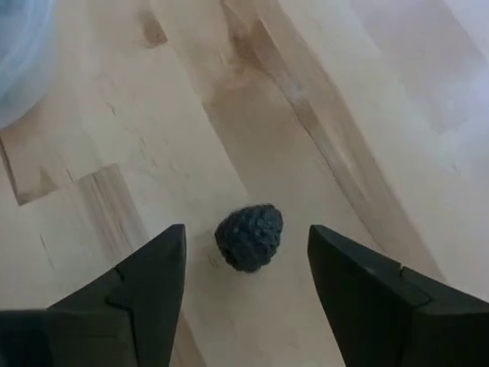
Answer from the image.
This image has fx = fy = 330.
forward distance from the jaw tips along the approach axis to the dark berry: 1 cm
